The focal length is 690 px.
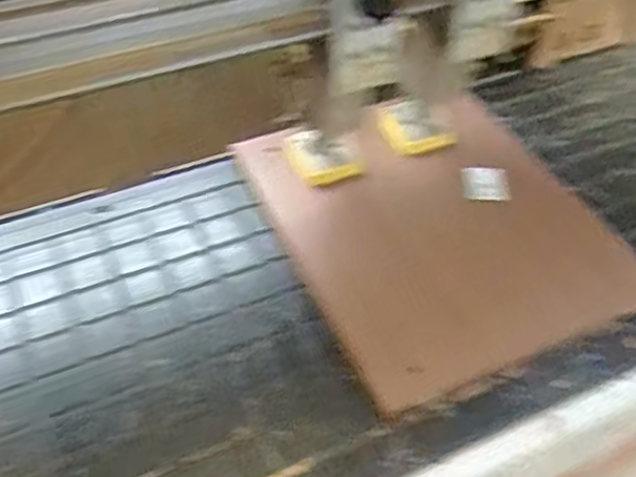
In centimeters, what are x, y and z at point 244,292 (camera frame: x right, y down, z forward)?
(-8.9, 6.5, 82.9)

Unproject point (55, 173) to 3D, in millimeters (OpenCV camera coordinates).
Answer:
(-731, -180, 1916)

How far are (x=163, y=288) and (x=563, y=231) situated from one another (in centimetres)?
50.8

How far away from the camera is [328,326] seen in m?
0.772

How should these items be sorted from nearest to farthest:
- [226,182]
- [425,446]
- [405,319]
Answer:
[425,446] → [405,319] → [226,182]

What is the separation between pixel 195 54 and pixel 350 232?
0.299 m

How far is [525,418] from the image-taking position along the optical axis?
0.702 m

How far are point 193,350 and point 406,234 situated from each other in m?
0.304

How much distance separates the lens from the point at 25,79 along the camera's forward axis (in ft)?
2.099

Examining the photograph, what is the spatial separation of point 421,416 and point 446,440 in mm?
34

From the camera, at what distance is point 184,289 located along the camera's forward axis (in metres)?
0.836

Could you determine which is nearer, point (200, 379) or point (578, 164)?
point (200, 379)

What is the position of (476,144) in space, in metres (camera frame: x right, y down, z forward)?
(0.224, -0.133, 0.968)

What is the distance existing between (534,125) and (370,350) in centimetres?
53.0

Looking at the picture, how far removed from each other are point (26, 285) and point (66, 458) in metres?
0.257

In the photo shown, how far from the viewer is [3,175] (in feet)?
6.151

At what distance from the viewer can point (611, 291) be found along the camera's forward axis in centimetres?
81.5

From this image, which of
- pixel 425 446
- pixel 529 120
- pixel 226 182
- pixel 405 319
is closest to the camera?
pixel 425 446

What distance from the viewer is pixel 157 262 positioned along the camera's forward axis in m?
0.858

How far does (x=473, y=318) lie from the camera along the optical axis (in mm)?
792

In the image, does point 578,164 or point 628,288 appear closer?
point 628,288

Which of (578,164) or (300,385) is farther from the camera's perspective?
(578,164)

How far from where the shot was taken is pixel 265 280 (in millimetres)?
843
